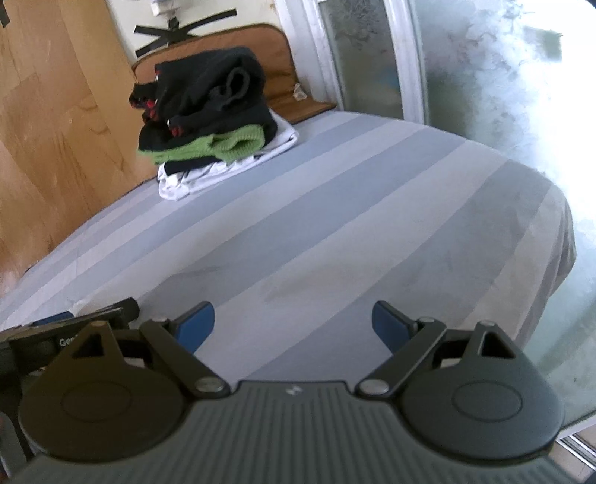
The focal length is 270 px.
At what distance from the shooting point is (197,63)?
337 mm

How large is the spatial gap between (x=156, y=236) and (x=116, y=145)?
282 mm

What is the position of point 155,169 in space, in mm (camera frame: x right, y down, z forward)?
(-261, -147, 472)

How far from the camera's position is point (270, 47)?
0.480m

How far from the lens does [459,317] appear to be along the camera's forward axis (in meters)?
0.141

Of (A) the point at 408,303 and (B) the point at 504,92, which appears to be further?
(B) the point at 504,92

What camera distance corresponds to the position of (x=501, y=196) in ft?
0.651

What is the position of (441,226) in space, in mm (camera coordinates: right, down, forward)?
(114, -16, 194)

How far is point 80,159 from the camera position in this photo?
15.41 inches

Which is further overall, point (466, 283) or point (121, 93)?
point (121, 93)

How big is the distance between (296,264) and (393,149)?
0.186 m

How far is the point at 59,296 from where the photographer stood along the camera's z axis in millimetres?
261

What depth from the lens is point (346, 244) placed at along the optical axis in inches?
8.11

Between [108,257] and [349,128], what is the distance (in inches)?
14.16

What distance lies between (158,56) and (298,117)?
0.956 ft

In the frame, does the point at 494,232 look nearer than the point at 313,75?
Yes

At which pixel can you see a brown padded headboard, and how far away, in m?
(257,40), 0.458 m

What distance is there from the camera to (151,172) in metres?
0.472
